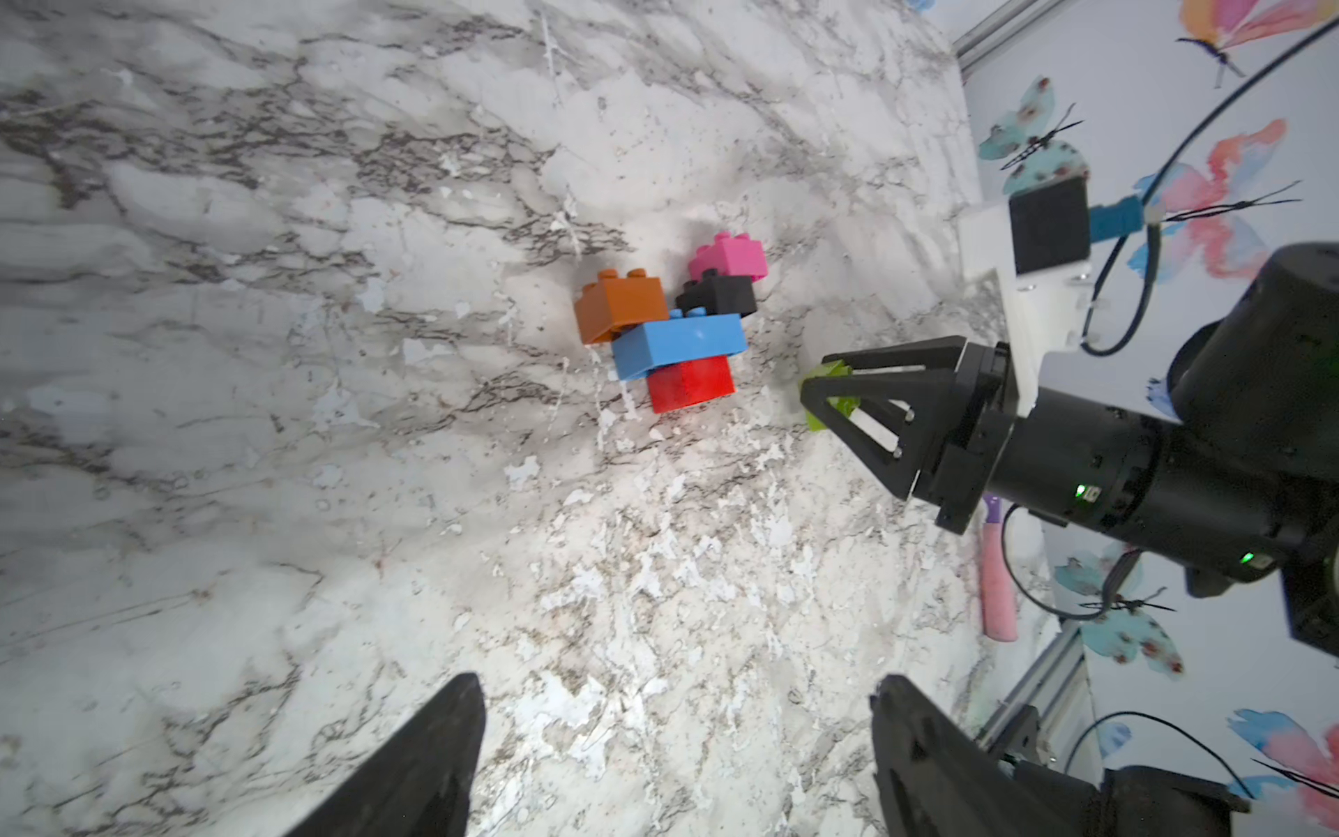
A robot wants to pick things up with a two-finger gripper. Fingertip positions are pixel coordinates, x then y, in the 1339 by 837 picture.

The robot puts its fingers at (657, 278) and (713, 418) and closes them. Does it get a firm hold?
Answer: Yes

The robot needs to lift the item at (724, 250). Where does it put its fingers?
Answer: [[663, 259], [704, 428]]

